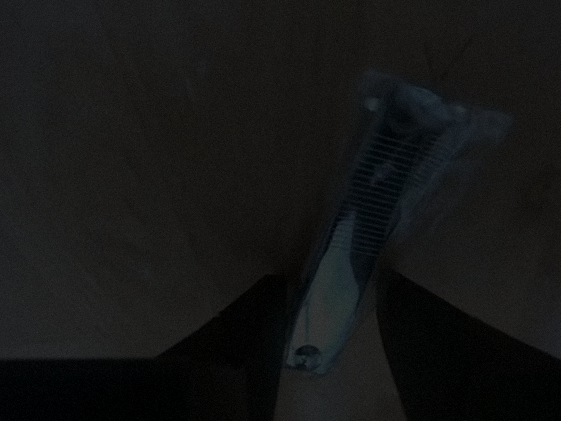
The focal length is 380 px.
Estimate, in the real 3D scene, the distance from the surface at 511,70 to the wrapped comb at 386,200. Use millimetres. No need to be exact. 35
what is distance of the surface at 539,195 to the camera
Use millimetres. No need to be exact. 87
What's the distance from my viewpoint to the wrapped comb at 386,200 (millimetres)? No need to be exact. 83
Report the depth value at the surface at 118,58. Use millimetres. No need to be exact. 74
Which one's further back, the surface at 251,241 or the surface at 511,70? surface at 251,241
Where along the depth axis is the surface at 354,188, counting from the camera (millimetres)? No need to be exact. 83
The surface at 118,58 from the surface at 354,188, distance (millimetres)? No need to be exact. 54
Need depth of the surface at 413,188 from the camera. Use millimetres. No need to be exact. 82
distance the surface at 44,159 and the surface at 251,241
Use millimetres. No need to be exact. 51
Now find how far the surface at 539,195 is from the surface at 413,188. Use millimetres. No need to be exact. 33
